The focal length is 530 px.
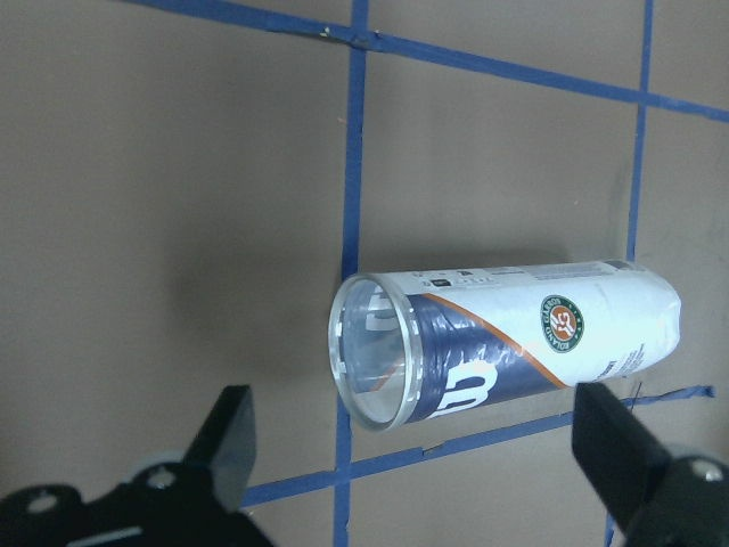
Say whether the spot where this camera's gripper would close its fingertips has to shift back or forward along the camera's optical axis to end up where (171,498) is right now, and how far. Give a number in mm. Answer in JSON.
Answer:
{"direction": "back", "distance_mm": 64}

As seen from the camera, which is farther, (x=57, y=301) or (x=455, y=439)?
(x=455, y=439)

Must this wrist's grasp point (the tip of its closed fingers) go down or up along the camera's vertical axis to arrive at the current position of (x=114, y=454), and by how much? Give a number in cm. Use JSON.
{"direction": "down", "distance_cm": 4.4}

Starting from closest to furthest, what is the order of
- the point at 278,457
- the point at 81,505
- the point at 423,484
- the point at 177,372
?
1. the point at 81,505
2. the point at 177,372
3. the point at 278,457
4. the point at 423,484

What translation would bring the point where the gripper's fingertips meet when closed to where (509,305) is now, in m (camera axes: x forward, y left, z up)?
(0.105, -0.056, 0.022)

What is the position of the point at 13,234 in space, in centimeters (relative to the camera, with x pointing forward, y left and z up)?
(21.6, 14.6, 1.5)

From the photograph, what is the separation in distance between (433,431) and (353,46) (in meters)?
0.229

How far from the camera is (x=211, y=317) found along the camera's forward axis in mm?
258

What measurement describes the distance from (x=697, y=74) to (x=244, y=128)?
0.381 meters

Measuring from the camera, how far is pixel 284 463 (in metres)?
0.284

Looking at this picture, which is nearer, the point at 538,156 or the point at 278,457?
the point at 278,457

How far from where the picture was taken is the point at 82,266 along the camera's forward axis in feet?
0.751

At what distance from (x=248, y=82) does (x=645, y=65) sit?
0.307m

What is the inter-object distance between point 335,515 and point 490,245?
0.612 feet

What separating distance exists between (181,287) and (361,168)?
4.43 inches

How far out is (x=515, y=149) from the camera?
34.4 cm

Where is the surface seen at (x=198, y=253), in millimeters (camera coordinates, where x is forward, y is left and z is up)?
(252, 83, 9)

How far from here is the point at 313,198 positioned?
0.914ft

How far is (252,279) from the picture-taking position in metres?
0.266

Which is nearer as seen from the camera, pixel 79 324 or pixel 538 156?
pixel 79 324

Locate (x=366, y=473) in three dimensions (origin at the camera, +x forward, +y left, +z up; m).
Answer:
(0.309, 0.004, -0.117)

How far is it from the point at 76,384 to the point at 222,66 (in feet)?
0.518

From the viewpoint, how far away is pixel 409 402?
0.756 ft

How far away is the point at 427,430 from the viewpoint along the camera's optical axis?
0.330 m

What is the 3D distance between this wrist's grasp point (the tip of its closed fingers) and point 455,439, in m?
0.199

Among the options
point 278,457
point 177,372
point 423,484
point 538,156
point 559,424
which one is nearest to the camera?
point 177,372

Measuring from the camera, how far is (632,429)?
119 millimetres
